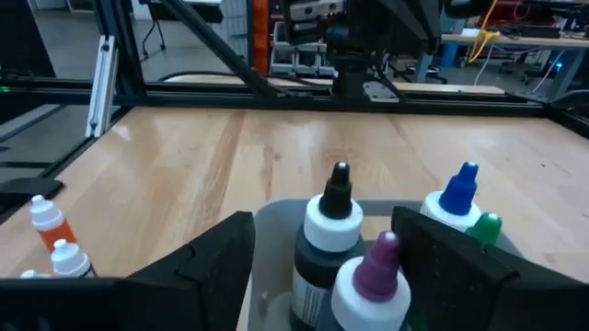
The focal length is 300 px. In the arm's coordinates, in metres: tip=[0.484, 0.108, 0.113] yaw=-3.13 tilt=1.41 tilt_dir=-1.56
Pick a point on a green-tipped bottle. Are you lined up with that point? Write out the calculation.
Green-tipped bottle: at (485, 231)
Spot straight below the gripper: (319, 287)
Offset right in the image ~ 0.057 m
Offset up in the image ~ -0.006 m (as if seen from straight overhead; perspective puts the point's pixel above the landing spot)
Image right, in the arm's axes = (cos(yaw), sin(yaw)) = (cos(-3.13), sin(-3.13)) = (-1.000, -0.012)
Image up, in the arm's axes = (-sin(yaw), cos(yaw)) = (0.012, -1.000)
Move = offset right * image right + offset up * image up = 0.057 * (-1.000, -0.012) + (-0.006) * (0.012, -1.000) = (-0.057, 0.005) m
New position = tip + move = (0.484, 0.108) + (-0.057, 0.005) = (0.427, 0.113) m
Length of the move = sqrt((-0.057)**2 + 0.005**2) = 0.057 m
Lined up (within 0.02 m)? 0.057 >= 0.02, so no
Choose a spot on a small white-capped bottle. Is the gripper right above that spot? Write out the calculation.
Small white-capped bottle: at (70, 260)
Spot straight below the gripper: (319, 287)
Offset right in the image ~ -0.149 m
Offset up in the image ~ 0.044 m
Image right, in the arm's axes = (cos(yaw), sin(yaw)) = (cos(-3.13), sin(-3.13)) = (-1.000, -0.012)
Image up, in the arm's axes = (-sin(yaw), cos(yaw)) = (0.012, -1.000)
Move = offset right * image right + offset up * image up = -0.149 * (-1.000, -0.012) + 0.044 * (0.012, -1.000) = (0.150, -0.042) m
New position = tip + move = (0.484, 0.108) + (0.150, -0.042) = (0.634, 0.066) m
Length of the move = sqrt(0.150**2 + (-0.042)**2) = 0.156 m
Lined up (within 0.02 m)? 0.156 >= 0.02, so no
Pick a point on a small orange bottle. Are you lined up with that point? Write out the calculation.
Small orange bottle: at (50, 222)
Spot straight below the gripper: (319, 287)
Offset right in the image ~ -0.192 m
Offset up in the image ~ 0.084 m
Image right, in the arm's axes = (cos(yaw), sin(yaw)) = (cos(-3.13), sin(-3.13)) = (-1.000, -0.012)
Image up, in the arm's axes = (-sin(yaw), cos(yaw)) = (0.012, -1.000)
Move = offset right * image right + offset up * image up = -0.192 * (-1.000, -0.012) + 0.084 * (0.012, -1.000) = (0.193, -0.082) m
New position = tip + move = (0.484, 0.108) + (0.193, -0.082) = (0.677, 0.026) m
Length of the move = sqrt(0.193**2 + (-0.082)**2) = 0.210 m
Lined up (within 0.02 m)? 0.210 >= 0.02, so no
